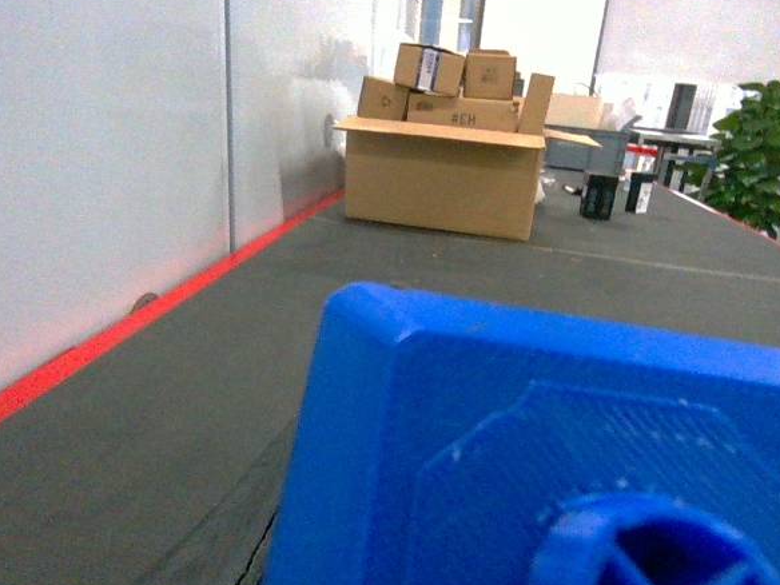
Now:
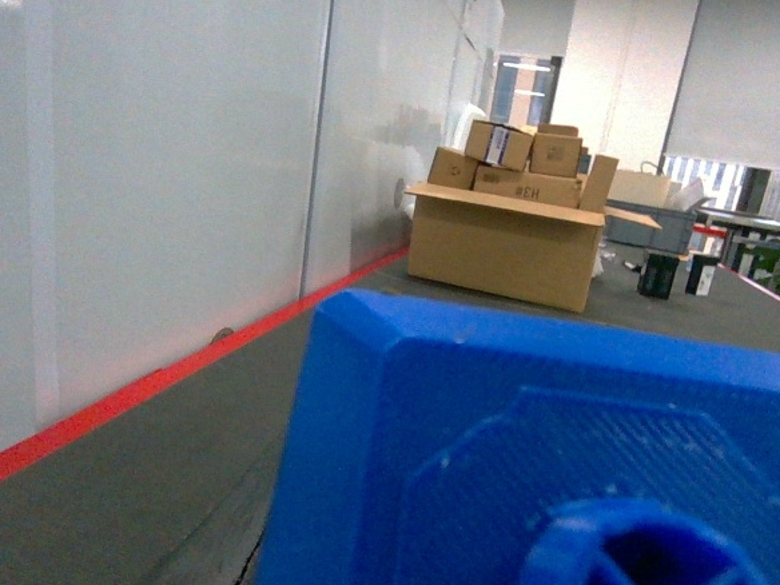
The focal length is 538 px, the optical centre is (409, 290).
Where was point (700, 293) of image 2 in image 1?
[639, 211]
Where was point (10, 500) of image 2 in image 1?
out of view
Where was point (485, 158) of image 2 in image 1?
[416, 84]
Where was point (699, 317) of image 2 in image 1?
[641, 235]
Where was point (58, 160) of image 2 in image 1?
out of view
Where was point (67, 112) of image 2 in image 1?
out of view
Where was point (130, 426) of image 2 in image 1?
[41, 416]
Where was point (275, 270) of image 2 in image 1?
[199, 224]
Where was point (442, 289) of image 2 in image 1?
[384, 229]
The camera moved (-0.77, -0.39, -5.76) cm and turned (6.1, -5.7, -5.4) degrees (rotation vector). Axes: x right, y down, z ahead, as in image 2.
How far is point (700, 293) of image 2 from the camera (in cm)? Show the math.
Same point in image 1: (639, 211)
Lens distortion: small
With the camera's turn undone = (639, 211) rotated by (-6.1, 5.7, 5.4) degrees = (707, 292)
Shift in x = 707 − 700 = 7 px, too small to triangulate
Depth by eye ≈ 186.8 cm
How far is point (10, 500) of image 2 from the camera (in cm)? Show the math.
Same point in image 1: out of view, so can't triangulate
Depth by eye ≈ 47.8 cm
